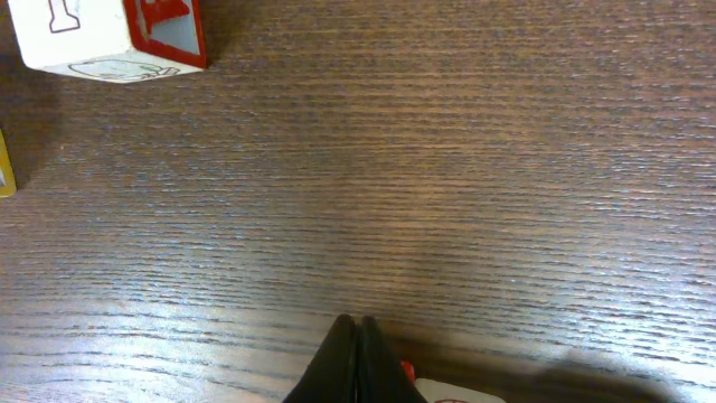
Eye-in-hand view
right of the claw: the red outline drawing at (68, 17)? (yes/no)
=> No
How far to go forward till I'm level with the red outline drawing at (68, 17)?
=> 2.2 centimetres
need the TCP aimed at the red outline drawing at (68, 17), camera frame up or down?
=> Up
